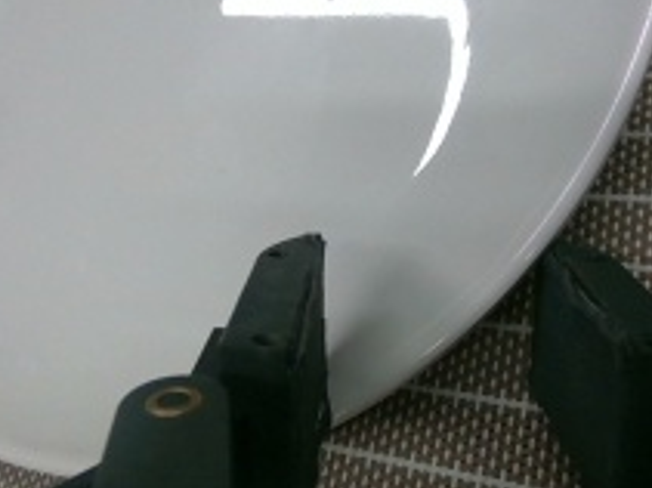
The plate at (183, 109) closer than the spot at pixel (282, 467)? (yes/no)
No.

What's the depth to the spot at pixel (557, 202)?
~8.5 centimeters.

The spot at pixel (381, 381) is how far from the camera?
~8.8 centimeters.

